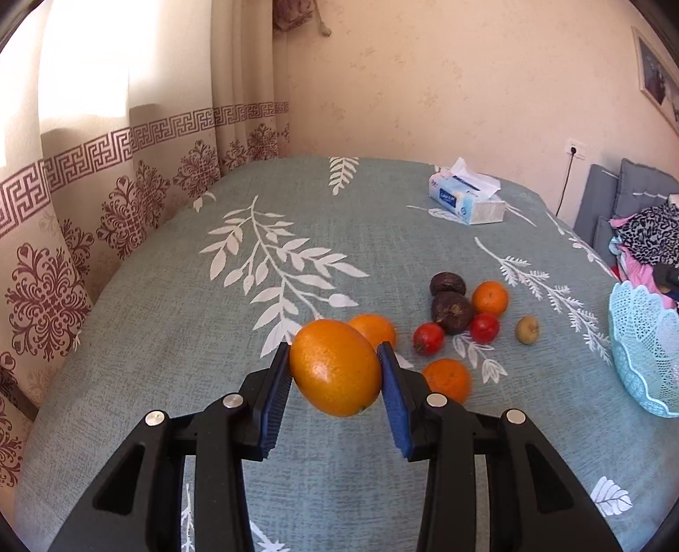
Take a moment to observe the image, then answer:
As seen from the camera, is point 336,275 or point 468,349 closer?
point 468,349

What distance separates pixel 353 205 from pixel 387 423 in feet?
1.14

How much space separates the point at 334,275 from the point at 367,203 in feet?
0.65

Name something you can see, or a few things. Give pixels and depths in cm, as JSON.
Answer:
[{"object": "bed", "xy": [162, 342], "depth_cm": 20.4}]

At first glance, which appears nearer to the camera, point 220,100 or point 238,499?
point 238,499

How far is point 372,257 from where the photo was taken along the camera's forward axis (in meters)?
0.33

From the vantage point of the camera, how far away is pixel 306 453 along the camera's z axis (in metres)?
0.15

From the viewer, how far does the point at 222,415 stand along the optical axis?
0.215 feet

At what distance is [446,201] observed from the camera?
0.45 metres

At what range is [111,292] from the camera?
0.753 ft

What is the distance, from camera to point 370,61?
2.903 ft

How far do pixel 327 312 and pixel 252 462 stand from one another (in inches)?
6.03

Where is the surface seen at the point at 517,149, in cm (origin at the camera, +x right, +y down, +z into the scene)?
(89.2, -63.3, 103.2)

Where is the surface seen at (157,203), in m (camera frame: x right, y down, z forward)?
(-0.383, -0.156, 0.463)

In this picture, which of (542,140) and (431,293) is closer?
(431,293)

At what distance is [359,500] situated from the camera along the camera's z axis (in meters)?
0.12

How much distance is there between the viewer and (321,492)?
5.02 inches

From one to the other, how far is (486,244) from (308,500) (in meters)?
0.39
